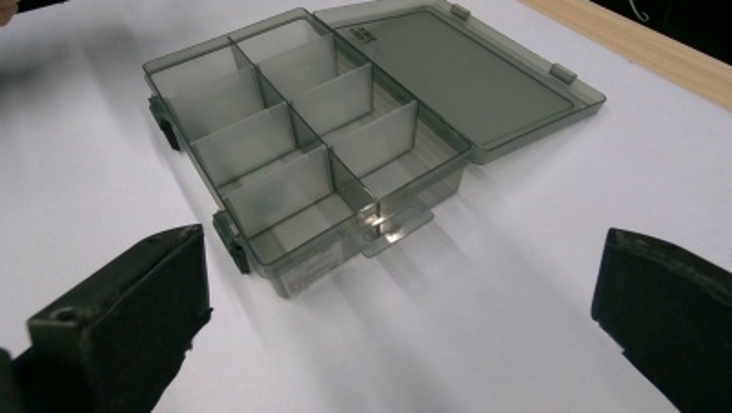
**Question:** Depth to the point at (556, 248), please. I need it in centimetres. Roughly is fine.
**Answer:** about 23 centimetres

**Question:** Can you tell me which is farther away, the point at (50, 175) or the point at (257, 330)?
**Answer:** the point at (50, 175)

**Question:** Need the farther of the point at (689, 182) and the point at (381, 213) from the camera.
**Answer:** the point at (689, 182)

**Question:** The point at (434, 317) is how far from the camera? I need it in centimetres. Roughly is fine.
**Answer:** about 21 centimetres

